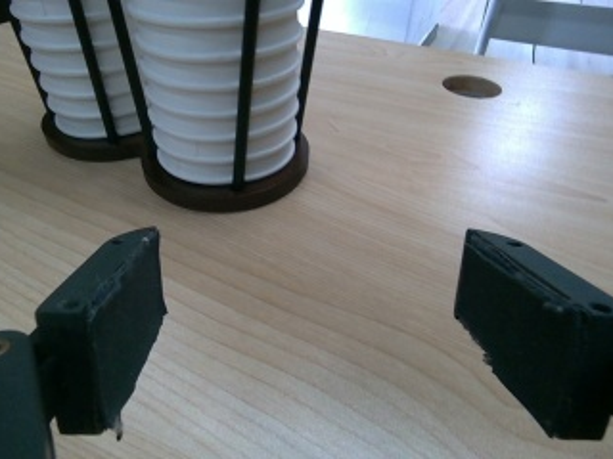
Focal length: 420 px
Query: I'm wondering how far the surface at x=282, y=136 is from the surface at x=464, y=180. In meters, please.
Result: About 0.121 metres apart.
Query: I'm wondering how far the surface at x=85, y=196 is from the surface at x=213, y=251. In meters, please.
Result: About 0.097 metres apart.
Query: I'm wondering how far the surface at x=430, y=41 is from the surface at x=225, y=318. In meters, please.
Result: About 2.340 metres apart.
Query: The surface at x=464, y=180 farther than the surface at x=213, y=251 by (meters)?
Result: By about 0.057 metres.
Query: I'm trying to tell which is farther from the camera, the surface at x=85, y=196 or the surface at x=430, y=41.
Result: The surface at x=430, y=41, I'd say.
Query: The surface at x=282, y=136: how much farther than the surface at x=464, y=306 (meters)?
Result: By about 0.139 metres.
